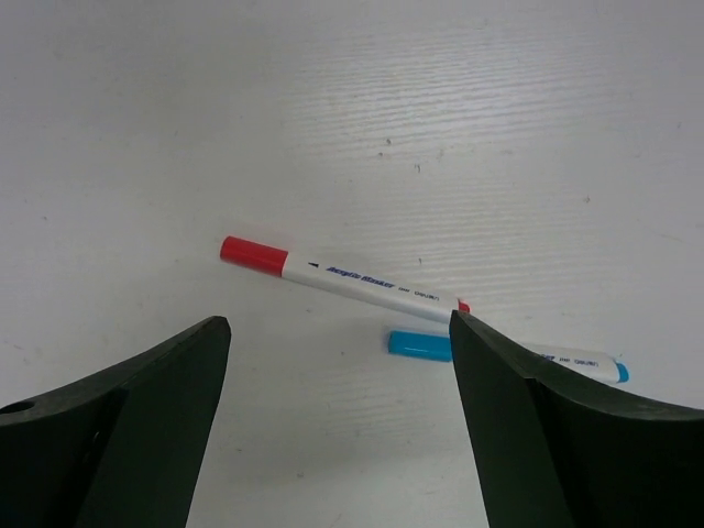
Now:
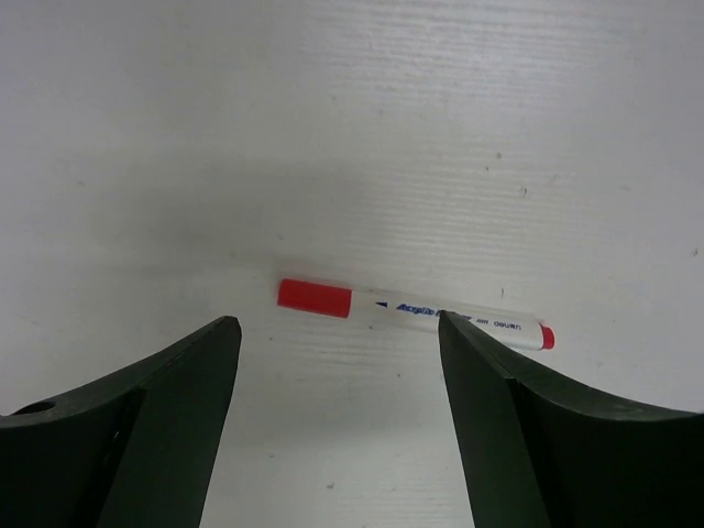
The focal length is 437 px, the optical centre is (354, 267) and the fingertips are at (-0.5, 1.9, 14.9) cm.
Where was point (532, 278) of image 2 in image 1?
[445, 242]
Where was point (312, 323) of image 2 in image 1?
[254, 282]
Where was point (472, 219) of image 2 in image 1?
[377, 191]
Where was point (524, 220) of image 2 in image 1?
[424, 191]
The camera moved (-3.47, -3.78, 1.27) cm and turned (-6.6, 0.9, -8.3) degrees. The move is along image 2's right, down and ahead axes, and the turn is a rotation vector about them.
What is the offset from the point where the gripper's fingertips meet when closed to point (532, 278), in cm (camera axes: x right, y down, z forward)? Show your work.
Same point in image 1: (445, 242)
Lens distortion: small
With the camera's turn undone = (445, 242) rotated by (6.6, -0.9, 8.3) degrees = (445, 204)
Parallax in x = 445 − 532 = -87 px
Pixels from centre = 445 − 354 = 91 px
Depth = (focal length × move right − pixels from centre × move ahead) / parallax = (437 × (-3.47) − 91 × 1.27) / (-87) = (-1516.39 − 115.57) / (-87) = -1631.96 / (-87) = 18.8 cm
Right of the camera = (x − centre x) × depth / focal length = (532 − 354) × 18.8 / 437 = 7.7 cm
Down from the camera = (y − centre y) × depth / focal length = (278 − 267) × 18.8 / 437 = 0.5 cm
From the fingertips = (right, down, depth) − fingertips = (7.7, 0.5, 18.8) − (-0.5, 1.9, 14.9) = (8.2, -1.4, 3.9) cm
Would the fingertips close on that exact spot? no
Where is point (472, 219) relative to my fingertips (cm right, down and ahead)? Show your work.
Same point in image 1: (377, 191)
Lens distortion: small
With the camera's turn undone = (377, 191) rotated by (6.6, -0.9, 8.3) degrees = (385, 142)
Parallax in x = 385 − 472 = -87 px
Pixels from centre = 385 − 354 = 31 px
Depth = (focal length × move right − pixels from centre × move ahead) / parallax = (437 × (-3.47) − 31 × 1.27) / (-87) = (-1516.39 − 39.37) / (-87) = -1555.76 / (-87) = 17.9 cm
Right of the camera = (x − centre x) × depth / focal length = (472 − 354) × 17.9 / 437 = 4.8 cm
Down from the camera = (y − centre y) × depth / focal length = (219 − 267) × 17.9 / 437 = -2.0 cm
From the fingertips = (right, down, depth) − fingertips = (4.8, -2.0, 17.9) − (-0.5, 1.9, 14.9) = (5.3, -3.9, 3.0) cm
Would the fingertips close on that exact spot? no
